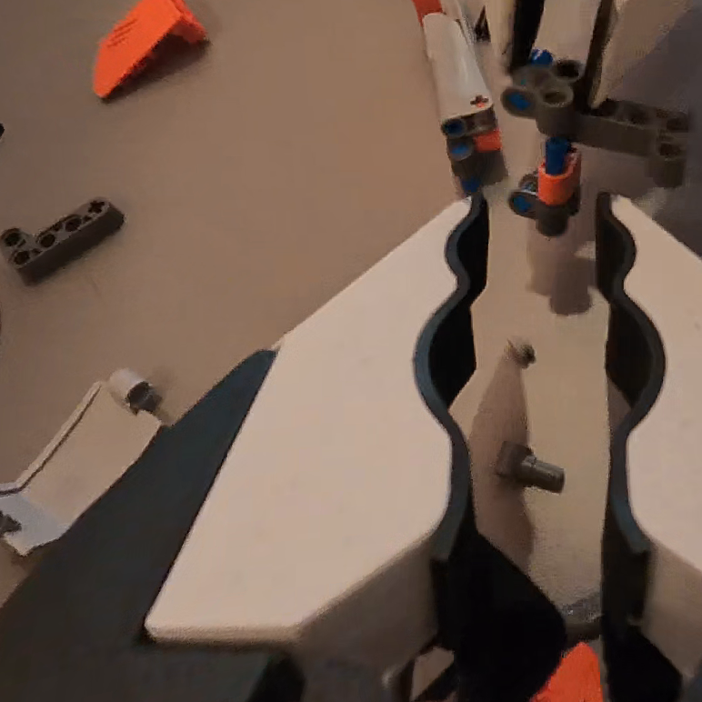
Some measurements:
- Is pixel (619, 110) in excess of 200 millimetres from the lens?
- No
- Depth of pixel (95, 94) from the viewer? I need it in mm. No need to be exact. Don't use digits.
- Two hundred sixty-six millimetres
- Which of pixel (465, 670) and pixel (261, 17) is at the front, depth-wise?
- Pixel (465, 670)
